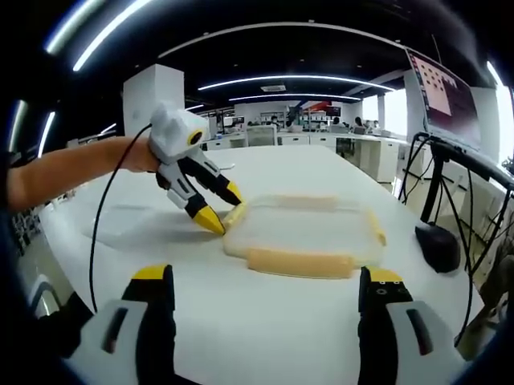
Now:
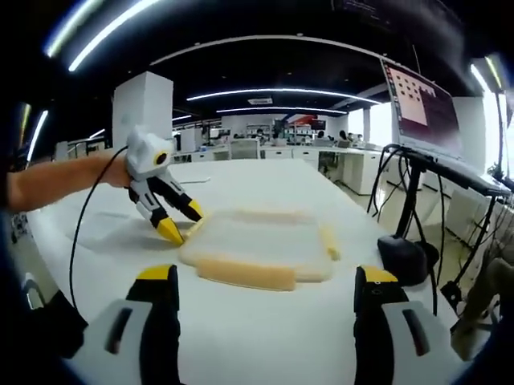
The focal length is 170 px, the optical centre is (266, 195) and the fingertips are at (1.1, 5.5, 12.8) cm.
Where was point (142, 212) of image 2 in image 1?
[175, 201]
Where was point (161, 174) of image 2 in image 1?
[193, 154]
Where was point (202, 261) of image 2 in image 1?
[251, 252]
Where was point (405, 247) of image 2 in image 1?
[441, 234]
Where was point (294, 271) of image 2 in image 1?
[351, 257]
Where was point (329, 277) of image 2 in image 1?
[381, 262]
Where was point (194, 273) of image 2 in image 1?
[243, 265]
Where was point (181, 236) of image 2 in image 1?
[222, 225]
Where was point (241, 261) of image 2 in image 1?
[290, 249]
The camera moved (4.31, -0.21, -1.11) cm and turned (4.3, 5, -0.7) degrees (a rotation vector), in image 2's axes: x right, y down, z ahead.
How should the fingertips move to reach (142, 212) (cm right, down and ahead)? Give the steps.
Same point in image 1: (175, 201)
Lens distortion: too large to triangulate
Depth by eye ≈ 20.3 cm
Right of the camera ≈ -18.5 cm
Down from the camera ≈ 2.5 cm
Offset = (right, down, depth) - fingertips = (-18.5, 2.5, 20.3) - (1.1, 5.5, 12.8) = (-19.6, -3.0, 7.5) cm
Between the fingers? no
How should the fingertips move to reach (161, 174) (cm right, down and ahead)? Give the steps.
Same point in image 1: (193, 154)
Lens distortion: too large to triangulate
Depth by eye ≈ 25.4 cm
Right of the camera ≈ -18.5 cm
Down from the camera ≈ -3.7 cm
Offset = (right, down, depth) - fingertips = (-18.5, -3.7, 25.4) - (1.1, 5.5, 12.8) = (-19.6, -9.2, 12.6) cm
Between the fingers? no
